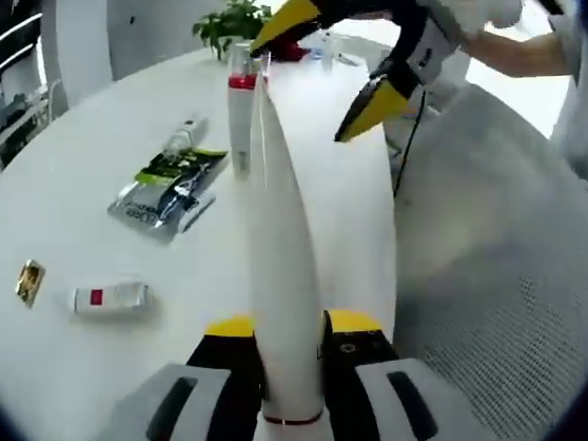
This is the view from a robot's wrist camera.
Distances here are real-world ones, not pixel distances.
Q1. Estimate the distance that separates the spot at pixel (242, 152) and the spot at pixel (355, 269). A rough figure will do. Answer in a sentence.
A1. As the crow flies, the spot at pixel (242, 152) to the spot at pixel (355, 269) is 18 centimetres.

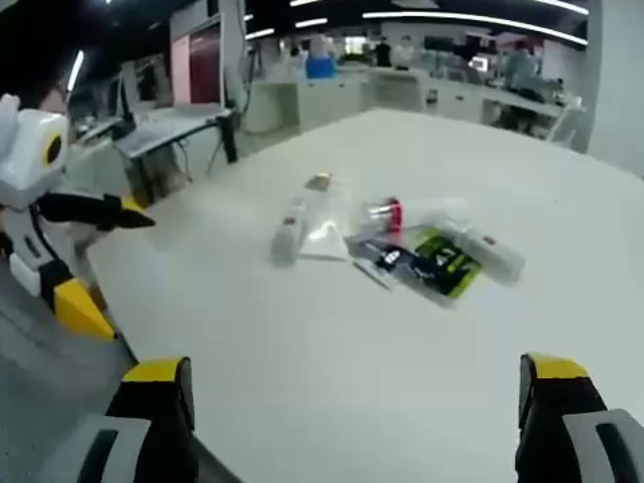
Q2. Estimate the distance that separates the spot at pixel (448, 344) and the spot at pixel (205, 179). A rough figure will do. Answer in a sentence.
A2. As the crow flies, the spot at pixel (448, 344) to the spot at pixel (205, 179) is 59 centimetres.

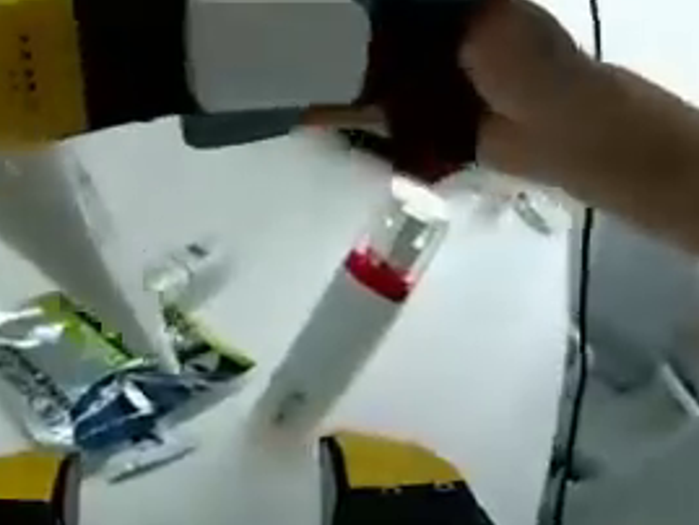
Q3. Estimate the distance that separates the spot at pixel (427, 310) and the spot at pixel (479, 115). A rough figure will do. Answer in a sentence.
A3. As the crow flies, the spot at pixel (427, 310) to the spot at pixel (479, 115) is 44 centimetres.

